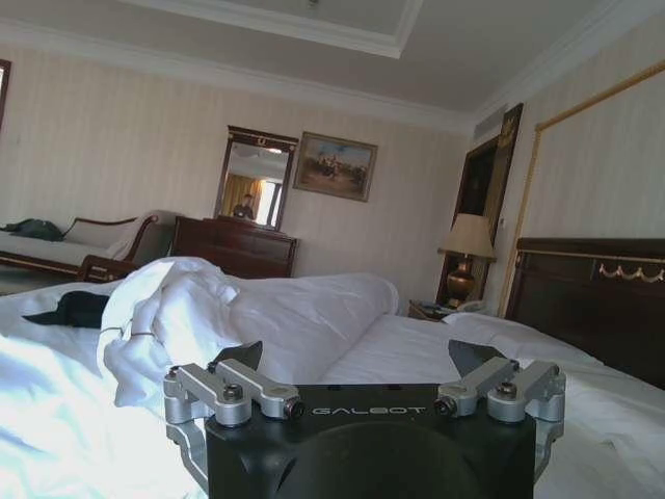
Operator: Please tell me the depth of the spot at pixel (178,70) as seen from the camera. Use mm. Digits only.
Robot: 4209
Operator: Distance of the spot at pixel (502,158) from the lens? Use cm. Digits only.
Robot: 328.1
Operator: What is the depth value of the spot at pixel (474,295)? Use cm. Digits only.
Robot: 325.2
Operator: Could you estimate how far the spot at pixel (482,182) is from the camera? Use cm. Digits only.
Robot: 404.4
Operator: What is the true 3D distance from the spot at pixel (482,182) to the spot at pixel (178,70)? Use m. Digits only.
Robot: 3.310
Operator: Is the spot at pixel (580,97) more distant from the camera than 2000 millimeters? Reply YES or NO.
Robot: YES
